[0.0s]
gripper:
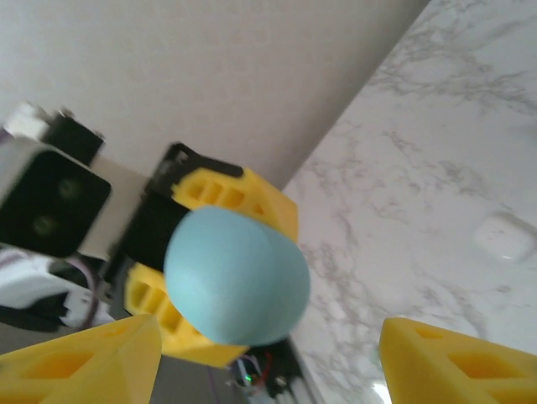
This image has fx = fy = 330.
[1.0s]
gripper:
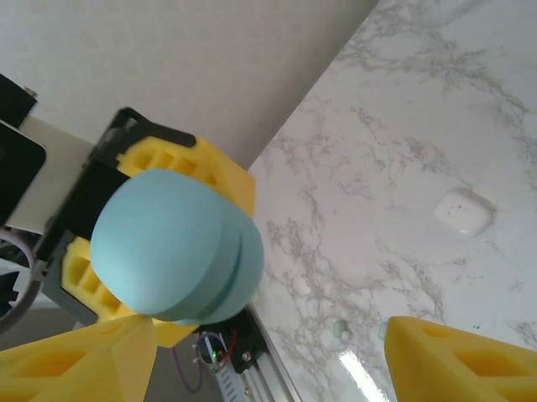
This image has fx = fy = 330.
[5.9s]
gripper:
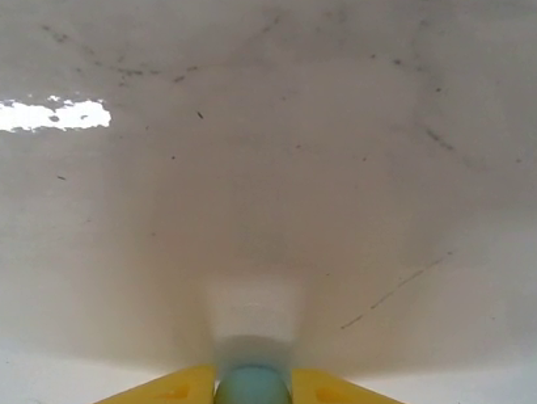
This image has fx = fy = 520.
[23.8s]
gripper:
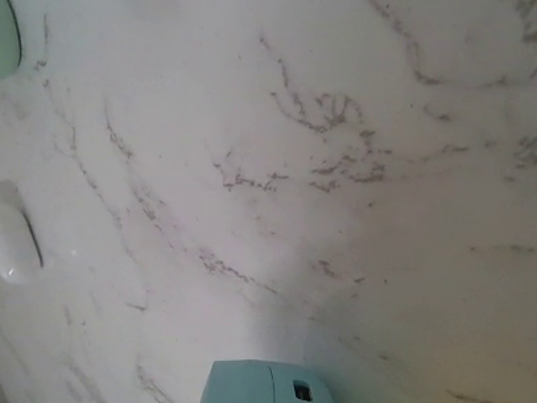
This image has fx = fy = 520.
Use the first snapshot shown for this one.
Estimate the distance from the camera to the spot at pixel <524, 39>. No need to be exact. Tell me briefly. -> Maybe 48cm.
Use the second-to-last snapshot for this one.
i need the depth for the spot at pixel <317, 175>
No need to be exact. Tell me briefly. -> It's about 7cm away.
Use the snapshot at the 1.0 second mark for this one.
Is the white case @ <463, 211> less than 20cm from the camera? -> no
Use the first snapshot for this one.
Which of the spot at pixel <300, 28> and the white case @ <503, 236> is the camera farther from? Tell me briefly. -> The more distant is the spot at pixel <300, 28>.
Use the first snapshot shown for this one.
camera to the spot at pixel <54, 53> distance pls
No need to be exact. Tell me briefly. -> It's 53cm away.
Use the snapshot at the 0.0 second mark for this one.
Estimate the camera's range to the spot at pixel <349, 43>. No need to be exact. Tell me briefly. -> The spot at pixel <349, 43> sits about 72cm away.
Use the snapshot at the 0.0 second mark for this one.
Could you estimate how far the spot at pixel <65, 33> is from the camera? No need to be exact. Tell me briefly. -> It's about 52cm away.
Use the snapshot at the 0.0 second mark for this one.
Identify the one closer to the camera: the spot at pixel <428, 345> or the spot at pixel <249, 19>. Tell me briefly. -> The spot at pixel <428, 345>, by the look of it.
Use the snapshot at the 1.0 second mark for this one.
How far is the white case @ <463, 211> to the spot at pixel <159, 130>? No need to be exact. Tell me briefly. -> It's about 37cm.
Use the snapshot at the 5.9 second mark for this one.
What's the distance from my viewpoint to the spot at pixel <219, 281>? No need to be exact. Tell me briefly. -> It's 8cm away.
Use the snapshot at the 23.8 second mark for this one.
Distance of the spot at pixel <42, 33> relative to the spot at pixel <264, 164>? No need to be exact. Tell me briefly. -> approx 11cm
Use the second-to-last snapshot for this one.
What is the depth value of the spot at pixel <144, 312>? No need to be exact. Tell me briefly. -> Approximately 9cm.
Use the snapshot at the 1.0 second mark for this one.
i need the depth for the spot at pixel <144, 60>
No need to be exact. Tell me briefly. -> Roughly 59cm.
